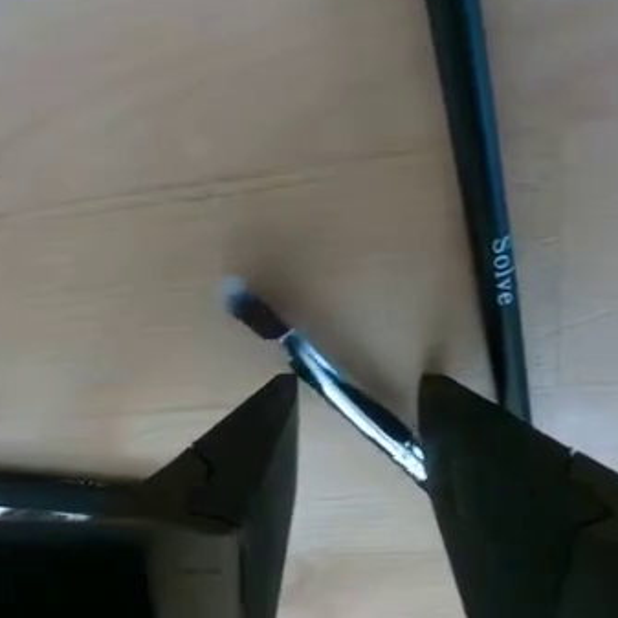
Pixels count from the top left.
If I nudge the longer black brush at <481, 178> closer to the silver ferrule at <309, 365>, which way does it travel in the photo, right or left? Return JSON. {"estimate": "left"}
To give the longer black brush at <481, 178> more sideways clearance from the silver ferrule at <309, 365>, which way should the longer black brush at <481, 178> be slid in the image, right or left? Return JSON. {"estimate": "right"}
